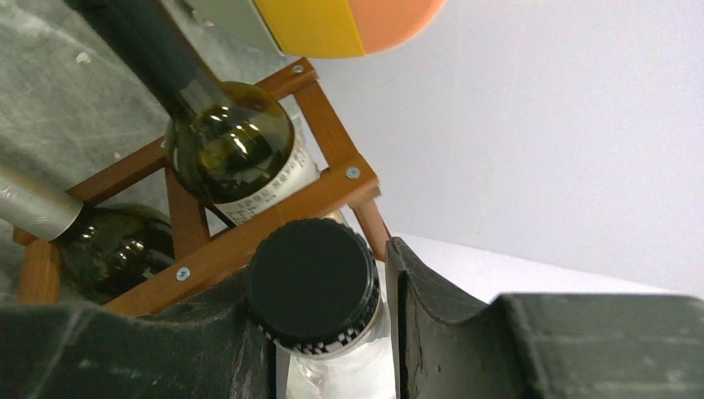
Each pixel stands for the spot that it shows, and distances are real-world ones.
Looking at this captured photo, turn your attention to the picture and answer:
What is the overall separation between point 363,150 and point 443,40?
0.201 m

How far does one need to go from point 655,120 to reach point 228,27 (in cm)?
44.1

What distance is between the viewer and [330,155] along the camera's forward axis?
21.6 centimetres

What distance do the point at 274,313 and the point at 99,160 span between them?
28.3cm

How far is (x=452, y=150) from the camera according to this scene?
1.636ft

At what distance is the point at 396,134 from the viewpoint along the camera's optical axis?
516 mm

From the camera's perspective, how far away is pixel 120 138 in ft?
0.980

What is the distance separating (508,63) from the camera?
402 mm

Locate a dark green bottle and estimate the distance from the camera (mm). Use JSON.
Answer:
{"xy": [232, 145], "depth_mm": 193}

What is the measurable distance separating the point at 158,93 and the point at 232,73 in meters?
0.264

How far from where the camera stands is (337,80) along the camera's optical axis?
495 mm

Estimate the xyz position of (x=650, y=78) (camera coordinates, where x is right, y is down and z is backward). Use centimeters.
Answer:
(29.5, -12.0, -36.0)

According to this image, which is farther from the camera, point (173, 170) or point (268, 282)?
point (173, 170)

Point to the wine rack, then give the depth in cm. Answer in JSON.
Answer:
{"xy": [232, 241], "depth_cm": 19.2}

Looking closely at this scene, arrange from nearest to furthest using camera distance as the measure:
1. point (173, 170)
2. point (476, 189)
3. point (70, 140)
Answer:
point (173, 170) < point (70, 140) < point (476, 189)

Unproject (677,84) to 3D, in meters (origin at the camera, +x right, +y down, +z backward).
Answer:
(0.317, -0.113, -0.355)

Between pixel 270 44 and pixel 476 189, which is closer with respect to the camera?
pixel 270 44

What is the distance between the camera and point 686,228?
17.32 inches

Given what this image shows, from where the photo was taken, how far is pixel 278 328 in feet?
0.265

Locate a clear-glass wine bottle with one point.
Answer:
[314,283]
